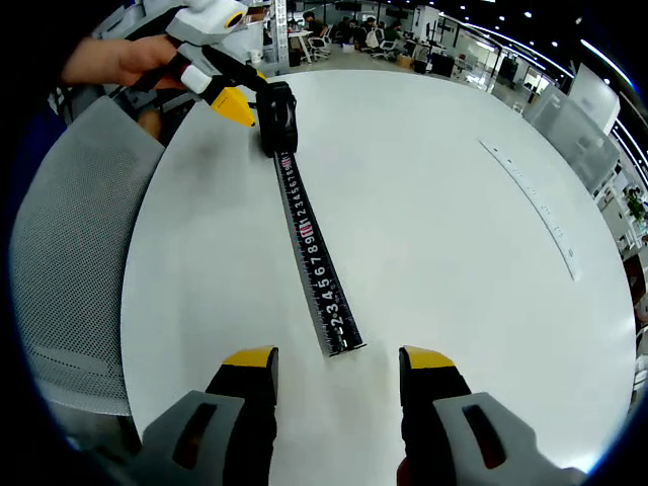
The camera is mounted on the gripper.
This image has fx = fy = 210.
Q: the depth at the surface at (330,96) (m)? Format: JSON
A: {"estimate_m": 0.35}
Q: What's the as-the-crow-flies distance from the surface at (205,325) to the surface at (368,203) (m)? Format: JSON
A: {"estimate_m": 0.19}
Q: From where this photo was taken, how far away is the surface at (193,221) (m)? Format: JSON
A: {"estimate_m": 0.20}
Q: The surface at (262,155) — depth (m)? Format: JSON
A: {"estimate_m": 0.25}
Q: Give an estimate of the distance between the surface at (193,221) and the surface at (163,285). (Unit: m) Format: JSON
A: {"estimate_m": 0.08}
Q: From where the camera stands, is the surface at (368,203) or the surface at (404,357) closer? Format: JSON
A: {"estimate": "surface at (404,357)"}
